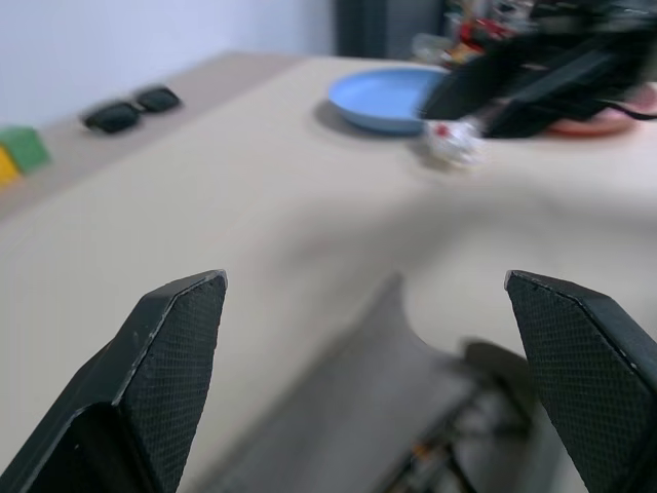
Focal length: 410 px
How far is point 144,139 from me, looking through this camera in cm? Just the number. 50.2
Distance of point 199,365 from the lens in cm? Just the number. 8.3
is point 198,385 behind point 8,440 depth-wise no
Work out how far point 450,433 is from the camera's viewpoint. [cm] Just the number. 19.4
